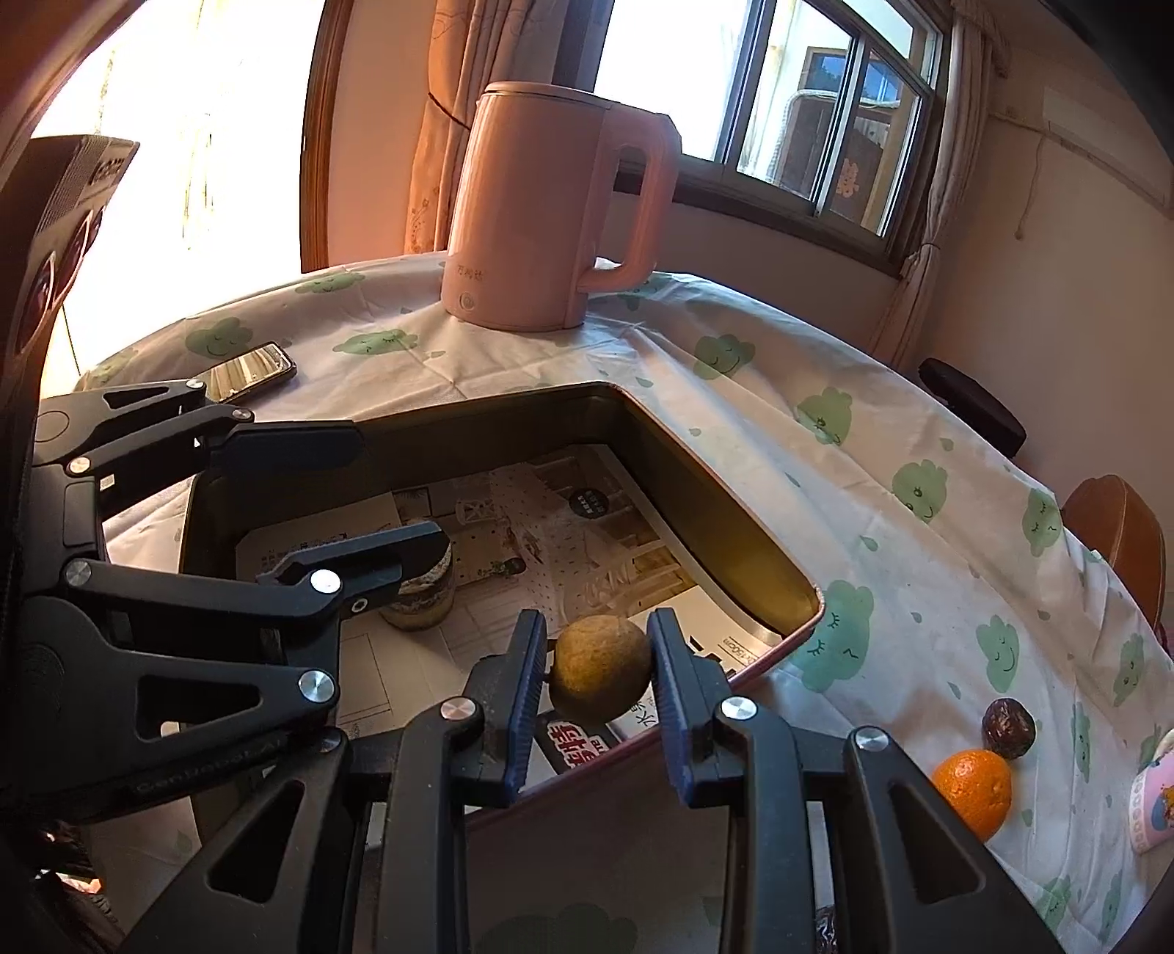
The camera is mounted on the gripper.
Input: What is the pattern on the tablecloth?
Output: Green clouds with faces, and small drops
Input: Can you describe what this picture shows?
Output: Black robotic grippers work over a rectangular metal tin on a cloth-covered table, one of them holding a small round brown object, with a kettle, fruit and a window also in view.
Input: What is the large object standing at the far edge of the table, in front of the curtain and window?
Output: A pink electric kettle
